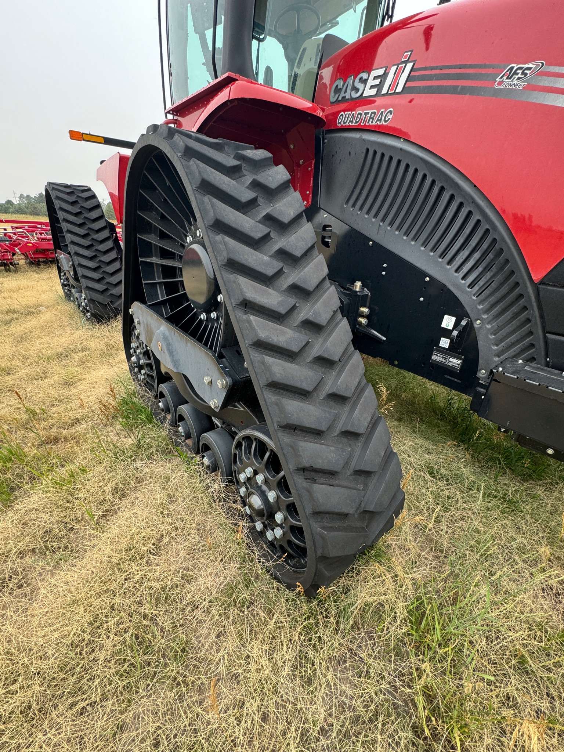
Prompt: distance camera the black side panel at pixel (437, 234)
Response: about 1.85 m

Prompt: Which one is farther, camera-wise: the case ih logo at pixel (373, 81) or the rubber track at pixel (295, 347)?
Response: the case ih logo

Prompt: How far off is the spot at pixel (547, 268) from whoever took this picture?
Response: about 1.56 m

Prompt: Can you tell me which is farther away, the spot at pixel (282, 314) or the spot at pixel (429, 155)?
Response: the spot at pixel (429, 155)

Prompt: distance from camera to the spot at pixel (329, 534)?
Response: about 1.40 m

Prompt: Compute the norm of the vector from the rubber track at pixel (295, 347) to the black side panel at pixel (437, 234).
Response: about 0.89 m

Prompt: Please determine how far apart the spot at pixel (329, 534) and the case ih logo at pixel (373, 81) are.
Response: about 1.90 m

